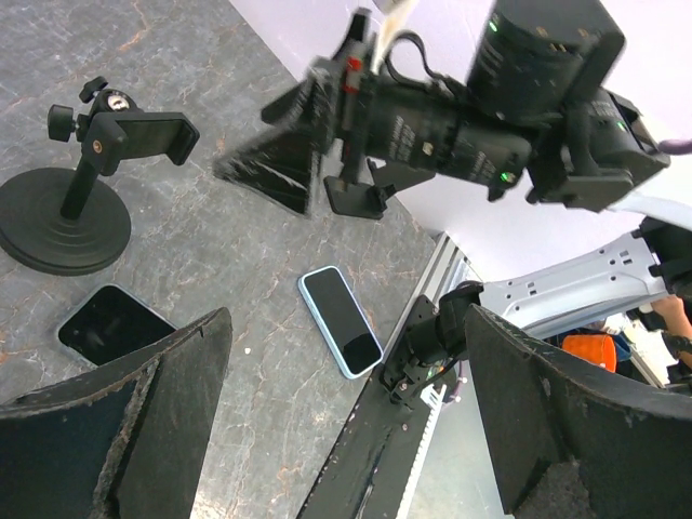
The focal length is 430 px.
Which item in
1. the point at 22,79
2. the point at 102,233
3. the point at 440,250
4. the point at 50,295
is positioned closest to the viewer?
the point at 50,295

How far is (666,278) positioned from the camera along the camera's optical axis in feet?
1.409

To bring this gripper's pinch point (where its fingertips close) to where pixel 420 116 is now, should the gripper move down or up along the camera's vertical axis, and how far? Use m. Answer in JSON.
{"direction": "up", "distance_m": 0.110}

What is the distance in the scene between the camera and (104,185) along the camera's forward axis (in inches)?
17.06

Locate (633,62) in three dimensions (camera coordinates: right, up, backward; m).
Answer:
(0.406, 0.288, -0.605)

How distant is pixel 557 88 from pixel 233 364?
0.388 meters

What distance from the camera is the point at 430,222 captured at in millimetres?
880

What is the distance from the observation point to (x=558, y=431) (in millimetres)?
80

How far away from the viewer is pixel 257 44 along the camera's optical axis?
2.452 feet

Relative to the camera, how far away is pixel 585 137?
255 millimetres

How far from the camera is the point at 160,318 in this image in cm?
41.5

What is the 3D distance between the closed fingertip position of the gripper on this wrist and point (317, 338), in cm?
40.5

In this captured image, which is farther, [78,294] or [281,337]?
[281,337]

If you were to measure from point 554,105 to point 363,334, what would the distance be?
1.339ft

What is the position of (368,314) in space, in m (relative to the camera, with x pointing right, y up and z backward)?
(0.024, -0.078, -0.627)

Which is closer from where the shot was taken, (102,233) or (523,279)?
(102,233)

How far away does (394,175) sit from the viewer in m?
0.677

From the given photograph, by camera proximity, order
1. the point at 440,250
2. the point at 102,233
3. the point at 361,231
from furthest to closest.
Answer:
1. the point at 440,250
2. the point at 361,231
3. the point at 102,233

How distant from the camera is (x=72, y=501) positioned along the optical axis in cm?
6.8

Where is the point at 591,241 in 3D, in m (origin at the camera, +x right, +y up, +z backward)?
(0.439, 0.036, -0.769)

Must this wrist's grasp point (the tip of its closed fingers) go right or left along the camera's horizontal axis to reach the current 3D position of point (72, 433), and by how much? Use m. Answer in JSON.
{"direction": "left", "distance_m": 0.042}

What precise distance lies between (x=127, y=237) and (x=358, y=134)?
0.288 meters

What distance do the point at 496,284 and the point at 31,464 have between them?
535 millimetres

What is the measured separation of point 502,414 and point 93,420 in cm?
9.3

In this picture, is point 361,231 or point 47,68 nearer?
point 47,68

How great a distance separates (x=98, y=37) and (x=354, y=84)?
0.468 m

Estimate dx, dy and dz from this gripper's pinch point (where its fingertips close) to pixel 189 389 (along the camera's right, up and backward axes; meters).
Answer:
(-0.041, -0.015, 0.038)
